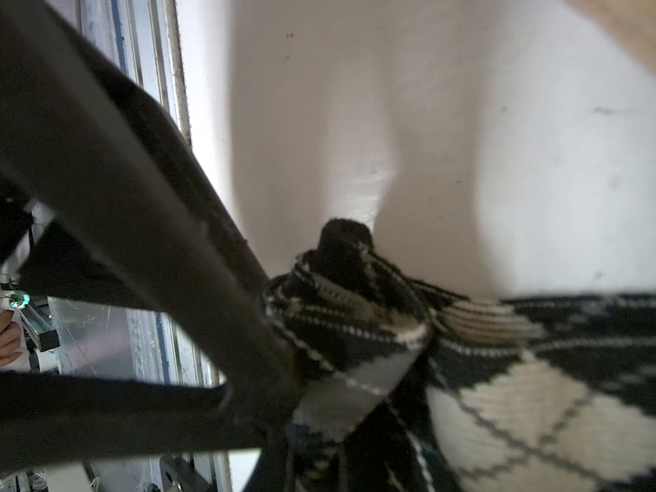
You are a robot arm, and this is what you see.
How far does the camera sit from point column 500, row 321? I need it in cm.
Roughly 6.8 centimetres.
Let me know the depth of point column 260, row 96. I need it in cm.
11.3 centimetres.
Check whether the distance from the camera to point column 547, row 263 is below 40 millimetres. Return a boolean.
False
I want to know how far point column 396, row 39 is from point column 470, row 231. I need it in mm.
Roughly 54 millimetres.
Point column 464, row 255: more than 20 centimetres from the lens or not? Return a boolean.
False
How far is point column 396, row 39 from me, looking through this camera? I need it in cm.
The depth is 7.8 centimetres.
